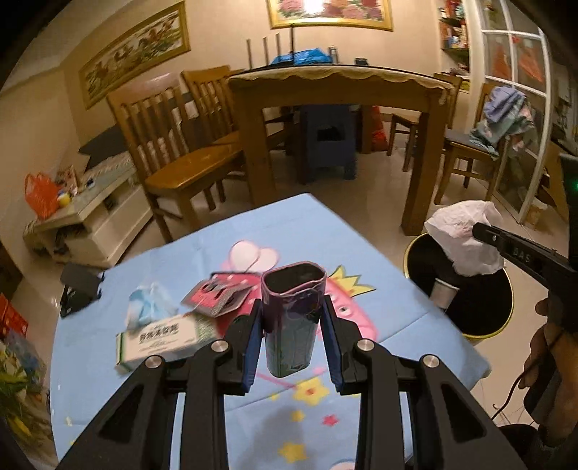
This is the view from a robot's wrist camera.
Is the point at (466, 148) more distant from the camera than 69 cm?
yes
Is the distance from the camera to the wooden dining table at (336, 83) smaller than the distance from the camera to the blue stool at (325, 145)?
yes
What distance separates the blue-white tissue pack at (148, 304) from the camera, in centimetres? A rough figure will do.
25 cm
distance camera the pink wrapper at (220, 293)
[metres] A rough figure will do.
0.24 m
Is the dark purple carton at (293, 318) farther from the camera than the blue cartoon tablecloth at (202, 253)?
no
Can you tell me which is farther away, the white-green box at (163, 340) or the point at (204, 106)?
the point at (204, 106)
